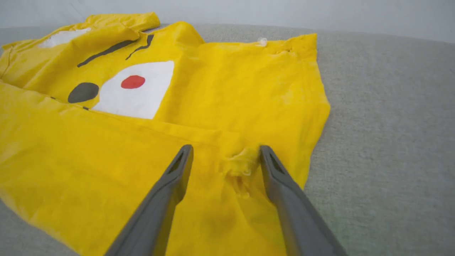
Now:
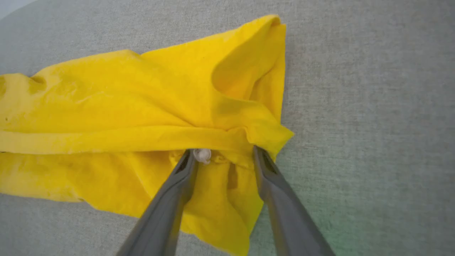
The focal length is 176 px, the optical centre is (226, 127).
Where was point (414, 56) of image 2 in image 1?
[381, 191]
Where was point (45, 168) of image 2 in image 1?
out of view
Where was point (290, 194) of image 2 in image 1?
on the gripper
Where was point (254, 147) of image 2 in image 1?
moved
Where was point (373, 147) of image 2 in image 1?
out of view
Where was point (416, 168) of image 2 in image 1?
out of view
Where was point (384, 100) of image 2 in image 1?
[354, 237]
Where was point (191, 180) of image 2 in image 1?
on the gripper
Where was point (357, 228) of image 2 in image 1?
out of view
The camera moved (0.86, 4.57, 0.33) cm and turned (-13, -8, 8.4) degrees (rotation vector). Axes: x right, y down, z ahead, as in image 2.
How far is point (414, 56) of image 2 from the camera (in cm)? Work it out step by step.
In image 1: (381, 191)
Lens distortion: too large to triangulate
Depth ≈ 10.2 cm
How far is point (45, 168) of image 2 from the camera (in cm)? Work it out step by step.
In image 1: out of view, so can't triangulate
Depth ≈ 13.5 cm
